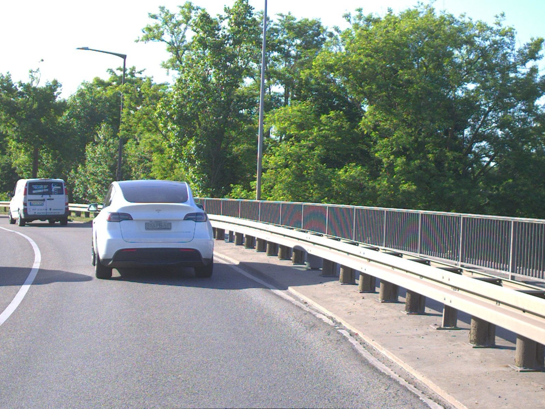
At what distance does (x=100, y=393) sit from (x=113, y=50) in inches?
2136

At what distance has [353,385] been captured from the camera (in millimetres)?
9051

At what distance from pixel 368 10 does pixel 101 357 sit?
40.5 m

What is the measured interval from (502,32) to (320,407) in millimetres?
34625

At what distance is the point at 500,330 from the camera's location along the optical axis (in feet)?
34.0

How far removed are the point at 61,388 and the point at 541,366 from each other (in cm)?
367

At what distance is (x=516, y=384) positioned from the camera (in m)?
8.70

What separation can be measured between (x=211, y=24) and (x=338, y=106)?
5914 millimetres

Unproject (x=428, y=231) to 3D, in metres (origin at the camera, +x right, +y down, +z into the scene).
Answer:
(3.06, 0.53, 22.98)

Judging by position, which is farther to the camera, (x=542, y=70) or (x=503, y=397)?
(x=542, y=70)

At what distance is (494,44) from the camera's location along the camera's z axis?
41.5 meters

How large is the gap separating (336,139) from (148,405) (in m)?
32.0

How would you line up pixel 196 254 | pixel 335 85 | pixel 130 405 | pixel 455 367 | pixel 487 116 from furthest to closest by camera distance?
pixel 335 85 > pixel 487 116 > pixel 196 254 > pixel 455 367 > pixel 130 405

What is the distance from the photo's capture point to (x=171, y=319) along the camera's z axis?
44.1ft

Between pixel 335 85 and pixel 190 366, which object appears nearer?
pixel 190 366

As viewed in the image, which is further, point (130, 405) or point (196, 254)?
point (196, 254)

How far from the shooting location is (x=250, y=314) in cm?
1410

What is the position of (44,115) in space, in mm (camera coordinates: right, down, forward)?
(-12600, -4866, 64169)

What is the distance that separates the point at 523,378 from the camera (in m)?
8.95

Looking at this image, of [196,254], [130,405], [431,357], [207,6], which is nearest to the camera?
[130,405]

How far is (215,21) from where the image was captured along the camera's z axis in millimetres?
45464

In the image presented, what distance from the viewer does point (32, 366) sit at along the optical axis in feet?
32.6

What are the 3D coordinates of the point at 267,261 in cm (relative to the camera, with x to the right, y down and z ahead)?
(-9, 107, 2219)
